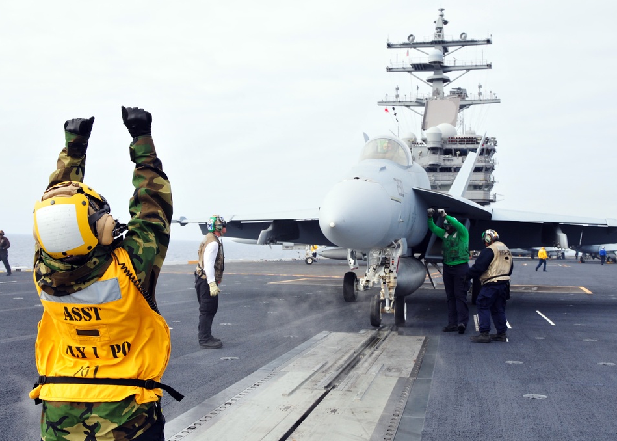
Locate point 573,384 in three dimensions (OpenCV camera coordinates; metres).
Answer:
(3.12, 1.92, 6.10)

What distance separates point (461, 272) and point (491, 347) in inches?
69.3

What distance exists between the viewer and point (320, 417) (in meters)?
4.81

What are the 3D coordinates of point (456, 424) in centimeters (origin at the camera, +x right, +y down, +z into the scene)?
(135, 186, 474)

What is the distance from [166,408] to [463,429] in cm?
283

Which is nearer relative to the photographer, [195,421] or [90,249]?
[90,249]

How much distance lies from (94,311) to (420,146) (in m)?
40.6

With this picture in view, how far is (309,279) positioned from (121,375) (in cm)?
2125

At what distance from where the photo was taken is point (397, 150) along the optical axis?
10.9 metres

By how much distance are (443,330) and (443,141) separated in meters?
33.0

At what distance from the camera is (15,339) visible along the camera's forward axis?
331 inches

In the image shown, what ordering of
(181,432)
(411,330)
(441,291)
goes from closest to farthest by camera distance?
1. (181,432)
2. (411,330)
3. (441,291)

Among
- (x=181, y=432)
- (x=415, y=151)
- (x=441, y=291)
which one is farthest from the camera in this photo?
(x=415, y=151)

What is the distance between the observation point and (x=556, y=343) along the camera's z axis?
8.66 metres

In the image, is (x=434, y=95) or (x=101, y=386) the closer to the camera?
(x=101, y=386)

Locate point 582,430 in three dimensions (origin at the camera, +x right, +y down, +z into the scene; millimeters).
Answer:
(2421, 1860, 4583)

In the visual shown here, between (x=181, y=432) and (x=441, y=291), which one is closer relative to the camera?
(x=181, y=432)

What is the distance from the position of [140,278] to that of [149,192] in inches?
17.1

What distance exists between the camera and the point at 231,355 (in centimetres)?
750

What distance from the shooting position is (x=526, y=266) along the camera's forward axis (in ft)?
133

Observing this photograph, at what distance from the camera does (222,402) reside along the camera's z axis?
525 cm

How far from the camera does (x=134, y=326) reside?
2.43m

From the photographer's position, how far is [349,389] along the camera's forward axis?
18.6ft
